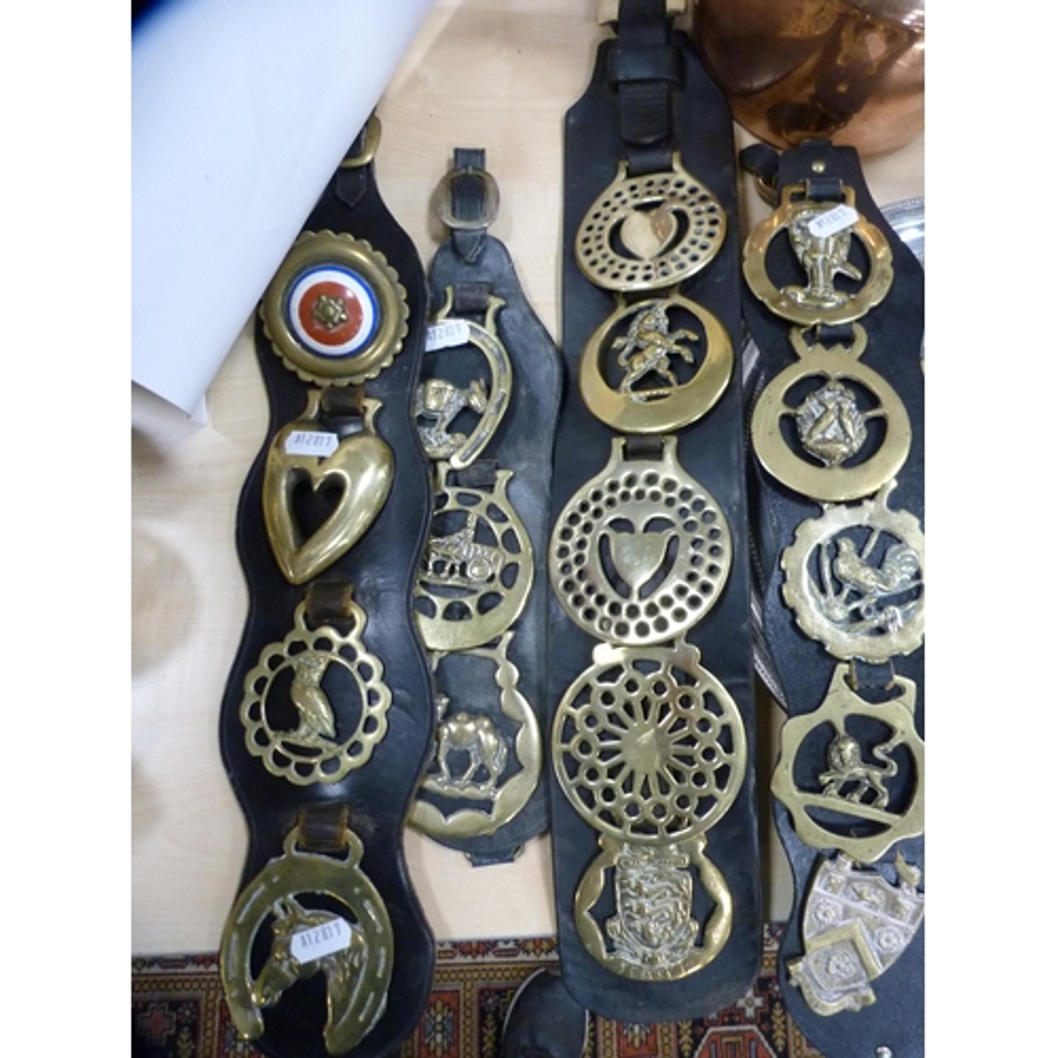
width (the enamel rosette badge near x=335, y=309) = 6.8 centimeters
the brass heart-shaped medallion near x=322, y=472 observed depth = 67.4 centimeters
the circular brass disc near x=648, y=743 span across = 7.8 centimeters
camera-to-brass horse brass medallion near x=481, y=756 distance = 65.9 centimeters
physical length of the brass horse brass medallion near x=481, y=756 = 8.8 centimeters
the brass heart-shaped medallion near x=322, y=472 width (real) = 5.2 centimeters
